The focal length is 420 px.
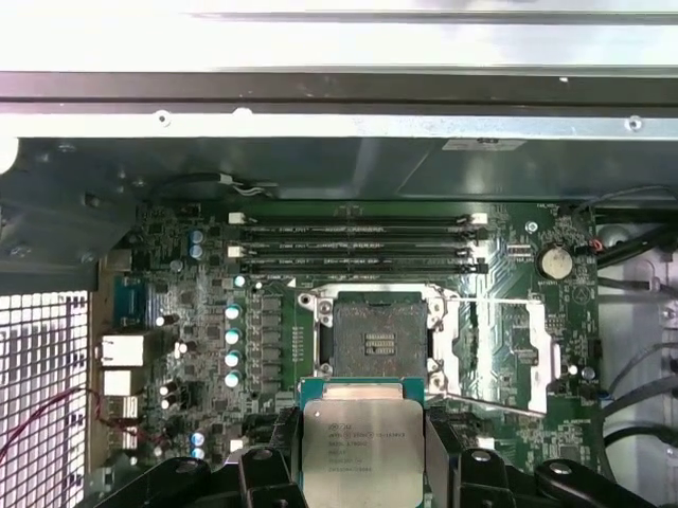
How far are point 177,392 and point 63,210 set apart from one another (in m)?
0.14

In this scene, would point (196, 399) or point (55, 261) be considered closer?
point (55, 261)

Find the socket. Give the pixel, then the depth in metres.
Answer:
[378, 338], 0.265 metres

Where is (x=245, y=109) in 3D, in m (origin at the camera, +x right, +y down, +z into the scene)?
(-0.026, -0.043, 0.120)

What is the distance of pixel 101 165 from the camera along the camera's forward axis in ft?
0.59

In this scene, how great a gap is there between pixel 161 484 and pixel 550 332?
0.25 metres

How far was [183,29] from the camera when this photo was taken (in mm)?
292

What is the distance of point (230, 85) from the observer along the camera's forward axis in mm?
119

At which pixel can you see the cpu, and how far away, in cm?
(361, 452), 14.8 cm

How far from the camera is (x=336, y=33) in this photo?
29.6 cm

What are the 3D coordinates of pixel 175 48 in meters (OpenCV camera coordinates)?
(-0.114, -0.148, 0.291)

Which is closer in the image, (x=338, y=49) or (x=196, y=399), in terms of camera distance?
(x=196, y=399)

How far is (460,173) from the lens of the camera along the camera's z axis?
0.21 meters

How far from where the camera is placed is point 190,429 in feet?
0.86

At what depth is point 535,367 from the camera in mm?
222

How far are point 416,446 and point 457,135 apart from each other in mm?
105

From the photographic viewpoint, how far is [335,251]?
10.54 inches

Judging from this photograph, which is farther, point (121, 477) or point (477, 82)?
point (121, 477)

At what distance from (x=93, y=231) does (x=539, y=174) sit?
215mm
